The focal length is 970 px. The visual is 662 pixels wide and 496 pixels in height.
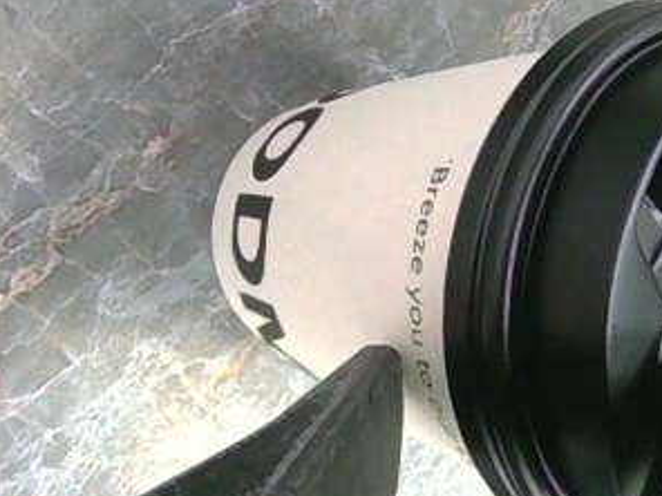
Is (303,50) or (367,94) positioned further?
(303,50)

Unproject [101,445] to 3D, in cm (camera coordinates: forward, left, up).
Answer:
(21.4, 4.5, -4.1)

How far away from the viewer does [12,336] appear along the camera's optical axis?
7.99 inches

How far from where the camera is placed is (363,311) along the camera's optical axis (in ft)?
0.513

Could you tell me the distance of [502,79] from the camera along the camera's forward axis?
14.8 centimetres

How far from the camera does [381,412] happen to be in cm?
13.0

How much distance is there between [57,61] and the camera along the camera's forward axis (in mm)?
201

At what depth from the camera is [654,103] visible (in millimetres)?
127

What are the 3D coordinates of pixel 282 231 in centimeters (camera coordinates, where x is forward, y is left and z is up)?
(18.1, 0.8, 0.3)

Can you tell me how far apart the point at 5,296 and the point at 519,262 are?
4.42 inches

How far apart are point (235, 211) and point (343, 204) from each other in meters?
0.041

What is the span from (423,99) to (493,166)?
3.4cm

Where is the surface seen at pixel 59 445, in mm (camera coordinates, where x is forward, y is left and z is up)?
(209, 52, -39)

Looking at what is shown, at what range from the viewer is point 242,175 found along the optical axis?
0.203 metres

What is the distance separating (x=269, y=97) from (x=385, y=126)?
0.209 ft

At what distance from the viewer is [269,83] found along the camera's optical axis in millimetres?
224

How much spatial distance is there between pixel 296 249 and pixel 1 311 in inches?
2.40

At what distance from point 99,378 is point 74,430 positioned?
0.036 feet

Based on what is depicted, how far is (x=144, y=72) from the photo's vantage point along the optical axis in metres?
0.210
